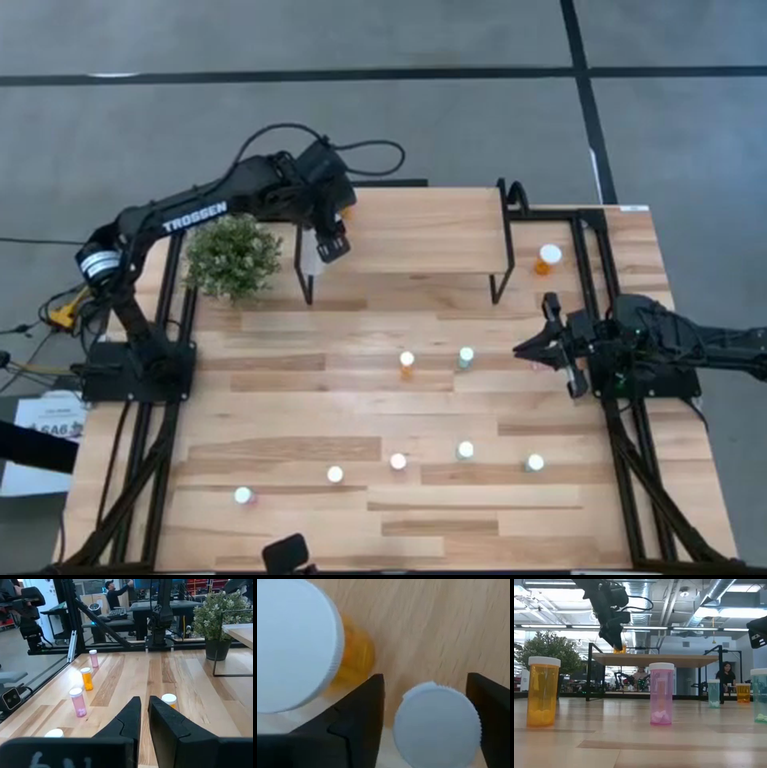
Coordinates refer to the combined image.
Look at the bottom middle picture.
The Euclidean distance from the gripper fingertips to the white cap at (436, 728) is 1.4 in.
